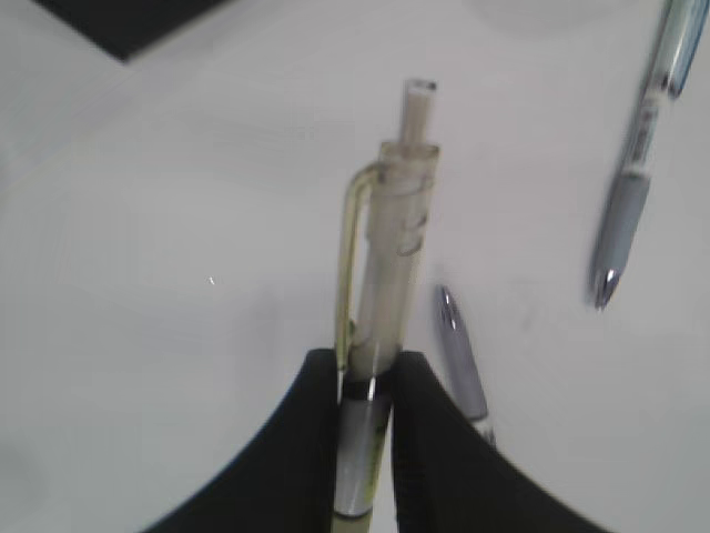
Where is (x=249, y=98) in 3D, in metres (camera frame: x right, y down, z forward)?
(-0.043, -0.061, 0.222)

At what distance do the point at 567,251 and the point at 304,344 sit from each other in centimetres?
11.9

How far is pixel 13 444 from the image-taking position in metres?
0.231

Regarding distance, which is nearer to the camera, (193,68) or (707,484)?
(193,68)

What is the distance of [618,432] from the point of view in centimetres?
24.1

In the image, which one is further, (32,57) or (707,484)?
(707,484)

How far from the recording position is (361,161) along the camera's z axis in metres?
0.226

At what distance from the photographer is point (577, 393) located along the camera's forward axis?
0.784 ft

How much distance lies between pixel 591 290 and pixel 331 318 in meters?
0.113

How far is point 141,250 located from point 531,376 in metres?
0.174

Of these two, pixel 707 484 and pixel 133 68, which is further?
pixel 707 484

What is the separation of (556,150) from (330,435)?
17.7 centimetres

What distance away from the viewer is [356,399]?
0.113m

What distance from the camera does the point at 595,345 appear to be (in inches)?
9.35

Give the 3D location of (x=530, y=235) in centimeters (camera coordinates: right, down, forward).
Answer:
(7.4, -0.5, 23.2)

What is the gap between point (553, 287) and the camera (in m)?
0.235

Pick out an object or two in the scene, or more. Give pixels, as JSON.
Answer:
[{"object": "pale yellow-green translucent pen", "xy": [383, 322]}]

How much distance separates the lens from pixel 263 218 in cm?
22.7
